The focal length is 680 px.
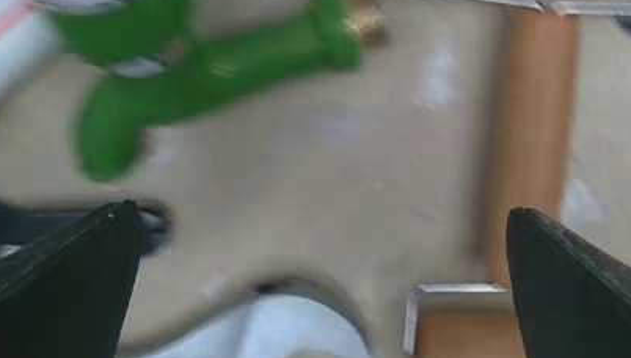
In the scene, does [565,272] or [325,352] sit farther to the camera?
[325,352]

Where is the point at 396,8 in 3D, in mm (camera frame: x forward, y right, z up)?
(221, 27, 57)

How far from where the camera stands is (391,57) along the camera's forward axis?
0.737 feet

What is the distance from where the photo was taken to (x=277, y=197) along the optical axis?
0.778 feet

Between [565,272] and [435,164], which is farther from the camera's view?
[435,164]

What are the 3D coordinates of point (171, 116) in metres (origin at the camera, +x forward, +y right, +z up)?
(0.200, -0.042, 0.019)

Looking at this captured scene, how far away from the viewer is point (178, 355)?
236mm

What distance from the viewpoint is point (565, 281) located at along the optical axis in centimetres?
10.8

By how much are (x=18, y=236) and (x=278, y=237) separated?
0.086 meters

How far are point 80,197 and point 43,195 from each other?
12 mm

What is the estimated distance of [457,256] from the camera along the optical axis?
0.244 meters

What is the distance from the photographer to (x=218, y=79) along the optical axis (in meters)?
0.198

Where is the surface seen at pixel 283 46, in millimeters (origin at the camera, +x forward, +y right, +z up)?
(201, -9, 40)

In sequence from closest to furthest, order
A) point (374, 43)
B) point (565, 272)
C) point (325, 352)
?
1. point (565, 272)
2. point (374, 43)
3. point (325, 352)

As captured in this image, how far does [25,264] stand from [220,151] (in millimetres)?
127

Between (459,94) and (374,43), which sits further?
(459,94)

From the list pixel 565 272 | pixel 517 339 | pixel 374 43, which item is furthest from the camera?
pixel 517 339

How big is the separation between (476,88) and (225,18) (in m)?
0.088

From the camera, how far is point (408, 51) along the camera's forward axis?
224mm

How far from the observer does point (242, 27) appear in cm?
22.2

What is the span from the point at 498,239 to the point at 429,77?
59 mm

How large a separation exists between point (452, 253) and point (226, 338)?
0.274 feet

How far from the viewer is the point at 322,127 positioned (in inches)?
9.09
